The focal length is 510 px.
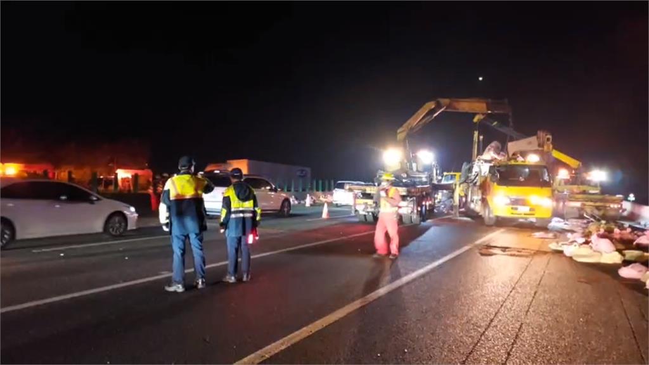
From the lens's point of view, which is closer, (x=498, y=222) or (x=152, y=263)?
(x=152, y=263)

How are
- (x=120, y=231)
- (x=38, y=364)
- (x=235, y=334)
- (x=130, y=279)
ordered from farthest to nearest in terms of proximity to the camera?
(x=120, y=231)
(x=130, y=279)
(x=235, y=334)
(x=38, y=364)

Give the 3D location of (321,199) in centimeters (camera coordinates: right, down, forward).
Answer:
(-20, 118, 3591)

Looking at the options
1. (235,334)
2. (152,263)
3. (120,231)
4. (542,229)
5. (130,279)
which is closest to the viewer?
(235,334)

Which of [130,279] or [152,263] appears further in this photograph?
[152,263]

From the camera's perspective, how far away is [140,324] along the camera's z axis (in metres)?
5.59

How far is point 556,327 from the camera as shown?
18.9ft

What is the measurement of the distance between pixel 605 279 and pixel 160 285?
283 inches

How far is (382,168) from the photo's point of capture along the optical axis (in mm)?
20703

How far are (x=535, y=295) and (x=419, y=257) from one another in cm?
347

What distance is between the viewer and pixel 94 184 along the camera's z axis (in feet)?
74.7

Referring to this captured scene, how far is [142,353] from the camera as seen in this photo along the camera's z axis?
4.75 meters

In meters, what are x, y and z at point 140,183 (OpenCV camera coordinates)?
(-13.16, 0.07, 36.66)

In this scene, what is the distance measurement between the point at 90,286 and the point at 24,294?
850 mm

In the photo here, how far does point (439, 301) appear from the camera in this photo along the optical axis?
6809mm

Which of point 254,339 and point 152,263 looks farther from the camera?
point 152,263

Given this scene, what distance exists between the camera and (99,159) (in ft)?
124

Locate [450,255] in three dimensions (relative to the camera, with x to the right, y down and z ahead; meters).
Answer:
(2.67, 1.56, 10.90)

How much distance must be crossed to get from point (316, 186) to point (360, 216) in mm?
23479

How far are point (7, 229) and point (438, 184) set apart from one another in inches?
649

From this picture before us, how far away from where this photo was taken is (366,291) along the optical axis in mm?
7348

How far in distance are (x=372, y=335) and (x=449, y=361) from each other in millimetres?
920

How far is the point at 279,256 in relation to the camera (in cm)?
1047
